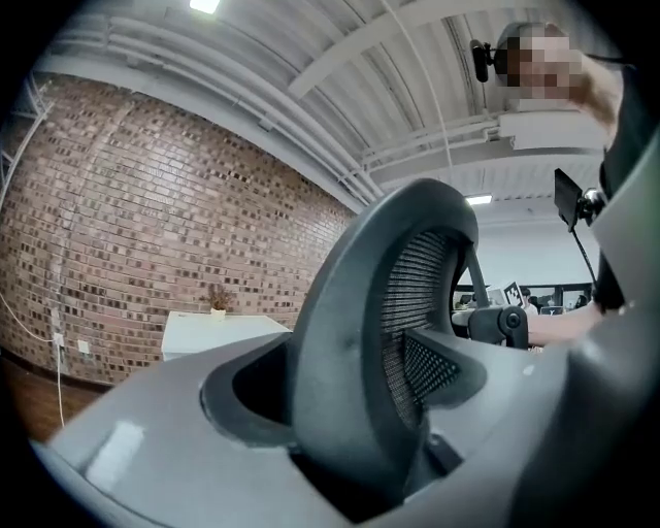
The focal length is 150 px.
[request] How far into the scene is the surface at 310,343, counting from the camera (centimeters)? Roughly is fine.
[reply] 5 centimeters
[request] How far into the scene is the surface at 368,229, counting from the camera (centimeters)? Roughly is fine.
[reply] 6 centimeters
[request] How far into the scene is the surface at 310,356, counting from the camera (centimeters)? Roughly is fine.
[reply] 5 centimeters
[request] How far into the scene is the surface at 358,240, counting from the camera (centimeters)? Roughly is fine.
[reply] 6 centimeters
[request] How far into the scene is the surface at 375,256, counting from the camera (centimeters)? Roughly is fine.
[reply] 6 centimeters
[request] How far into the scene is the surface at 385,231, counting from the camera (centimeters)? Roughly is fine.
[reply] 7 centimeters
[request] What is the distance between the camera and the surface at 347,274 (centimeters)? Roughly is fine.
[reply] 6 centimeters
